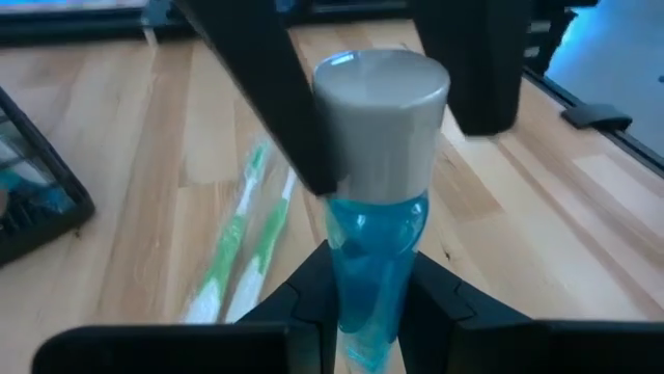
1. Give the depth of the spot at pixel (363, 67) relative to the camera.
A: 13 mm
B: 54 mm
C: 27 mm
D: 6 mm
B
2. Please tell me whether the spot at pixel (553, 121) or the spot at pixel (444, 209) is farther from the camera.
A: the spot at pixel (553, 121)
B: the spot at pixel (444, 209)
A
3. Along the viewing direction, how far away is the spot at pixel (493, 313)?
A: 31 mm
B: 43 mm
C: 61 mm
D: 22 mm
C
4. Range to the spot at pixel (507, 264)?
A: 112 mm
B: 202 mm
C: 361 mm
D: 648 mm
B
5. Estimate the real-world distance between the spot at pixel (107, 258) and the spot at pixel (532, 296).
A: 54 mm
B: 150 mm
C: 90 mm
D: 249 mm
D
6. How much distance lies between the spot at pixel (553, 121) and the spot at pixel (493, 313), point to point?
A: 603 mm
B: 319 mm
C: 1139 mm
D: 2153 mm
B
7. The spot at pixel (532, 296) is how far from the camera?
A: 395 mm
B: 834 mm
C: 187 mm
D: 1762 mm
C
